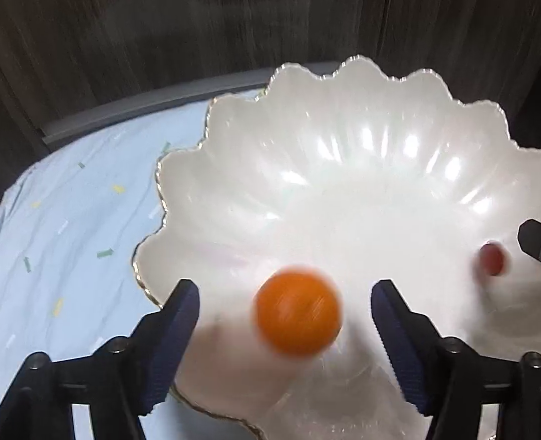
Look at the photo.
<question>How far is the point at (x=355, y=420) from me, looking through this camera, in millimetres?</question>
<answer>133 millimetres.</answer>
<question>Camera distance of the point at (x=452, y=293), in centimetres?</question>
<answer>17.9 centimetres.</answer>
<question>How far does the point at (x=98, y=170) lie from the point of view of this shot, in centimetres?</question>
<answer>26.1 centimetres.</answer>
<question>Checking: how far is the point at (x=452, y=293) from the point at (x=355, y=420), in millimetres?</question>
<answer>107 millimetres.</answer>
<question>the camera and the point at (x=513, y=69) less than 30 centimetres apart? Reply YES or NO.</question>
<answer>NO.</answer>
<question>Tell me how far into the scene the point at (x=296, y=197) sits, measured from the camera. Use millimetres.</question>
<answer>227 millimetres.</answer>
